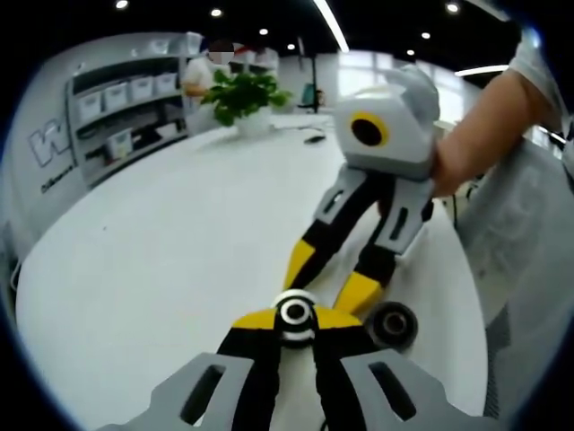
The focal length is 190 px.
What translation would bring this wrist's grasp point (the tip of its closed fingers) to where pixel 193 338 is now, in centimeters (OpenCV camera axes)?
(-8.2, 3.5, 0.1)

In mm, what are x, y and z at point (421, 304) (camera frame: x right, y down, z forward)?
(115, 75, 130)

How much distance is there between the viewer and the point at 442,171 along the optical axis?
13.1 cm

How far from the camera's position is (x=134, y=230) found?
23.6 cm

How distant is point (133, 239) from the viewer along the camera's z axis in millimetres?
217

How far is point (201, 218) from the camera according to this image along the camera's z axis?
254 mm

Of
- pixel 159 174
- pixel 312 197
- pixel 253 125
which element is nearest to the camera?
pixel 312 197

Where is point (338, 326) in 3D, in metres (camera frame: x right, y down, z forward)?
(0.023, 0.051, 0.081)

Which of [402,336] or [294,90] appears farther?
[294,90]

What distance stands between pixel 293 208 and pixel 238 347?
0.699ft

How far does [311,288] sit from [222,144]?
69.5 cm

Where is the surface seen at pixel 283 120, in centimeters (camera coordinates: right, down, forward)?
(-5.4, -65.1, 112.3)

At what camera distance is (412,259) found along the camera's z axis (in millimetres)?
175

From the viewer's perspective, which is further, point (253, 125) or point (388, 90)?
point (253, 125)

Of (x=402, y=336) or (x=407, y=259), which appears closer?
(x=402, y=336)

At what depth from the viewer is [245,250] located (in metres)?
0.199

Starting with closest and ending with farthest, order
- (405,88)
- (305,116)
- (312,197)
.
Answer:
1. (405,88)
2. (312,197)
3. (305,116)

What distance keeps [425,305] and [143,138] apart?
2535mm

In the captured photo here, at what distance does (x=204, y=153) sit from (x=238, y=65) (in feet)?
10.333

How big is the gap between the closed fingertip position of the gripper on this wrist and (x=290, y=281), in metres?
0.032

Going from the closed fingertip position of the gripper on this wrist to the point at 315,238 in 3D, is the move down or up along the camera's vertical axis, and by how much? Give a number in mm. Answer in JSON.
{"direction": "up", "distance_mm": 45}

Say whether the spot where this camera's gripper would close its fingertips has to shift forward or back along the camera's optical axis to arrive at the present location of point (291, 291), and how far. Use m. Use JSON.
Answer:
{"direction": "forward", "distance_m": 0.021}

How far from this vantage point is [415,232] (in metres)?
0.108

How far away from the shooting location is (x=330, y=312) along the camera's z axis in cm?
9.8

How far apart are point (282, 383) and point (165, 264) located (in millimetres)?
175

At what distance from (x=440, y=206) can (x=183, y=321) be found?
0.391m

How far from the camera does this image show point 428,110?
0.297 feet
